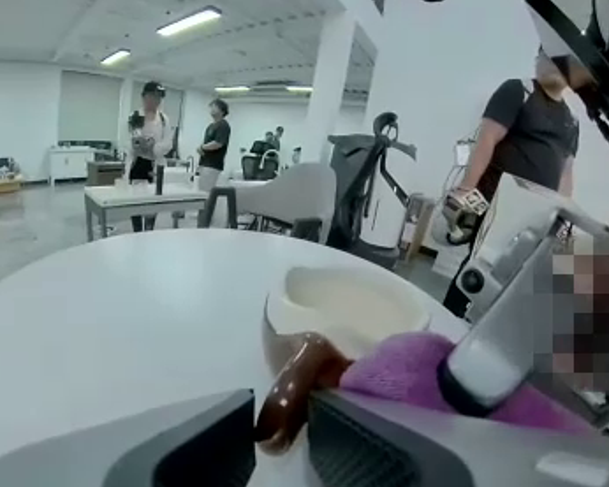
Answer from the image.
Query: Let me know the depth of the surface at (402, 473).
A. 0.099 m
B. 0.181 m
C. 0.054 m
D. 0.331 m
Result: C
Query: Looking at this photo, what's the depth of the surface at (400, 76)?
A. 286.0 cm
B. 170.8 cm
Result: A
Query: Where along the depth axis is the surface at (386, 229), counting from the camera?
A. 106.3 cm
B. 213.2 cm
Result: B
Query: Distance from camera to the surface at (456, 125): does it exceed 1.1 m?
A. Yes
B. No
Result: A
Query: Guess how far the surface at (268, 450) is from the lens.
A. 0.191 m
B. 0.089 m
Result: B
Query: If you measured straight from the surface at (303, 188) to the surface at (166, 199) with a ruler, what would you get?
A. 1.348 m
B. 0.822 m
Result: B
